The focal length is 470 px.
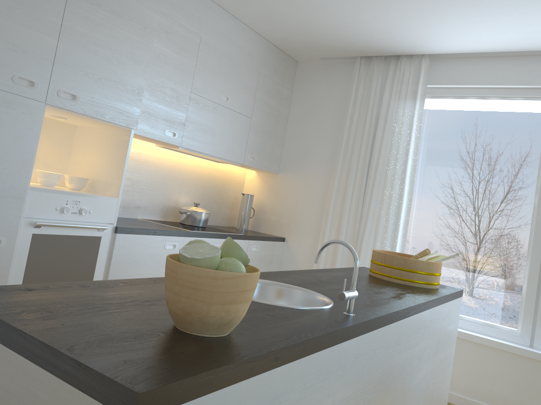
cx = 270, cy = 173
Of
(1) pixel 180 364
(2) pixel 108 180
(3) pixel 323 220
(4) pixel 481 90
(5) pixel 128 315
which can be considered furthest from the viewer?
(3) pixel 323 220

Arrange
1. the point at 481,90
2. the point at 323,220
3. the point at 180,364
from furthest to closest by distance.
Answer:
the point at 323,220 > the point at 481,90 > the point at 180,364

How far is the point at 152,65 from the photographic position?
3.17m

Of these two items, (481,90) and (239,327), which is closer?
(239,327)

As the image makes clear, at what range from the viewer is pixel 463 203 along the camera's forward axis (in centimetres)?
377

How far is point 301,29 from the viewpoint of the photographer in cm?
385

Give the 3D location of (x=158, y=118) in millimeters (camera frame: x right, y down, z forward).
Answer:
(-779, -378, 3260)

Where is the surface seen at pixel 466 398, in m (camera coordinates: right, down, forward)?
(1.45, 1.67, 3.46)

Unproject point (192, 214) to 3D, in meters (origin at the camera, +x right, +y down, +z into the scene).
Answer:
(-0.65, 0.34, 3.89)

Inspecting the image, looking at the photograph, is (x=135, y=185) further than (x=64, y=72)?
Yes

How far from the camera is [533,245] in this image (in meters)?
3.44

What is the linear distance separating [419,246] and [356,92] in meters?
1.47

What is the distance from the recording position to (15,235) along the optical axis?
7.55ft

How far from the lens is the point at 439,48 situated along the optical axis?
376 cm

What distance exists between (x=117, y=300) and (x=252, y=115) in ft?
10.4

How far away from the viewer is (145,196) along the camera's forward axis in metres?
3.74

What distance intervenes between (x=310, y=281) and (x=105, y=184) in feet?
5.19

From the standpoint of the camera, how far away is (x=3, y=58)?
217 centimetres

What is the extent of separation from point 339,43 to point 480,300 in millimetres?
2370

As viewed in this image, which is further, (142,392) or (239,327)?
(239,327)

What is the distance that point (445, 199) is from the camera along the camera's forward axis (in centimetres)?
385

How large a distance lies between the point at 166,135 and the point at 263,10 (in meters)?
1.23

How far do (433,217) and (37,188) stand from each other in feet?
9.71
